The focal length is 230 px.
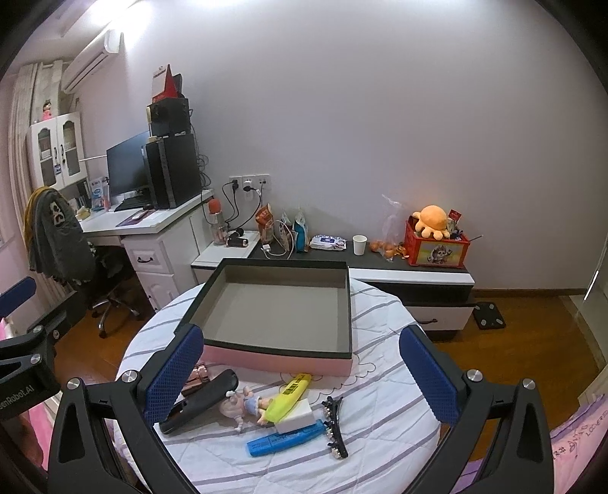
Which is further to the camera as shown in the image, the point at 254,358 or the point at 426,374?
the point at 254,358

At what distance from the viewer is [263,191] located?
127.3 centimetres

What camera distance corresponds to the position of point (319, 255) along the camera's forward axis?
1202 mm

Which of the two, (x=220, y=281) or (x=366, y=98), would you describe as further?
(x=366, y=98)

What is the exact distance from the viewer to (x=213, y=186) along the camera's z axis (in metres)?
1.309

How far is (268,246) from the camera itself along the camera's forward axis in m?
1.297

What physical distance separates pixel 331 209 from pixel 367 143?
16.13 inches

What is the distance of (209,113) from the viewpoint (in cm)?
107.1

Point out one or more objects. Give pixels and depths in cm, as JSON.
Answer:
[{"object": "paper cup", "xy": [359, 244], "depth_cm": 116.4}, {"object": "red toy box", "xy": [437, 251], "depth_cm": 101.7}, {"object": "low dark cabinet", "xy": [410, 268], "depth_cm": 106.9}, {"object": "small doll", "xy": [245, 407], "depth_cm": 25.9}, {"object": "black hair clip", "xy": [334, 428], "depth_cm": 23.9}, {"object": "white striped cloth", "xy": [388, 380], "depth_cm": 29.8}]

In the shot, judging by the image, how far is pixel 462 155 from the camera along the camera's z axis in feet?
3.092

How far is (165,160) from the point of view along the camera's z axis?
0.914 m

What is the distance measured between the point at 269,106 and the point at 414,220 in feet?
3.156

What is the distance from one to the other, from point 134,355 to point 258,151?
44.52 inches

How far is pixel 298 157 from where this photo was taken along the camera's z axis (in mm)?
1142

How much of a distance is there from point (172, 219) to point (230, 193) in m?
0.427

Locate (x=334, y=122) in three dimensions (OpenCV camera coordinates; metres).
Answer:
(0.172, -0.684, 1.016)

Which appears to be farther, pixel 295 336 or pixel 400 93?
pixel 400 93

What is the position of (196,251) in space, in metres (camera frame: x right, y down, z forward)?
(-0.565, -0.048, 1.194)
